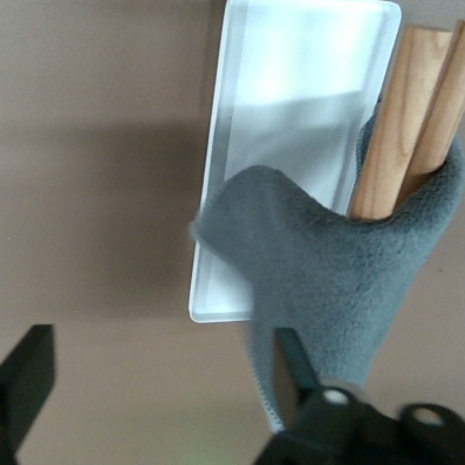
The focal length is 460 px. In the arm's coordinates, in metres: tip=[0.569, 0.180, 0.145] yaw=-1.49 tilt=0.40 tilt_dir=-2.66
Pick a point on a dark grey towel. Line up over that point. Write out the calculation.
Dark grey towel: pixel (332, 277)
Spot straight below the gripper: (139, 187)
Gap right in the picture ≈ 0.073 m
Gap up in the picture ≈ 0.010 m (as if seen from straight overhead; perspective puts the point's pixel below the landing spot)
Picture right, in the arm's axes = (cos(yaw), sin(yaw)) = (cos(-1.49), sin(-1.49)) = (0.081, -0.997)
Picture up, in the arm's axes = (-sin(yaw), cos(yaw)) = (0.997, 0.081)
Move = gap right × picture right + gap up × picture up = 0.073 × (0.081, -0.997) + 0.010 × (0.997, 0.081) = (0.016, -0.072) m
New position = tip + move = (0.569, 0.180) + (0.016, -0.072) = (0.585, 0.108) m
Length of the move = √(0.016² + (-0.072)²) = 0.074 m
Lined up already (within 0.02 m)? 0.074 ≥ 0.02, so no
